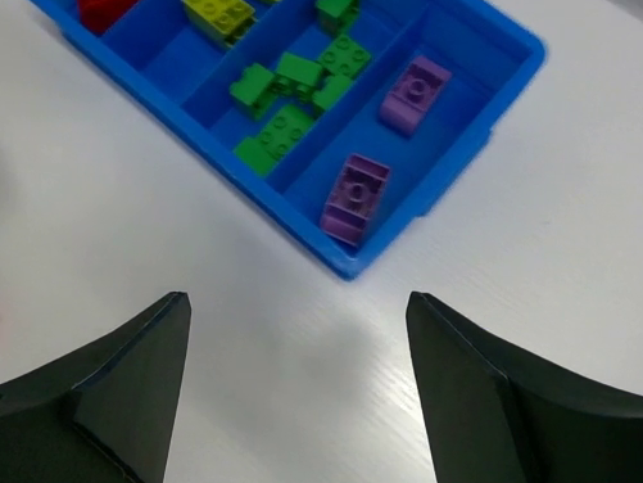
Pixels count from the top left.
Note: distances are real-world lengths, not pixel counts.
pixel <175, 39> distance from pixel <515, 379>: 41.6 centimeters.
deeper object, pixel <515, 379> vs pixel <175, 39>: Pixel <175, 39>.
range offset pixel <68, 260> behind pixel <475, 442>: 29.3 centimeters.
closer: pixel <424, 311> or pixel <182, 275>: Pixel <424, 311>.
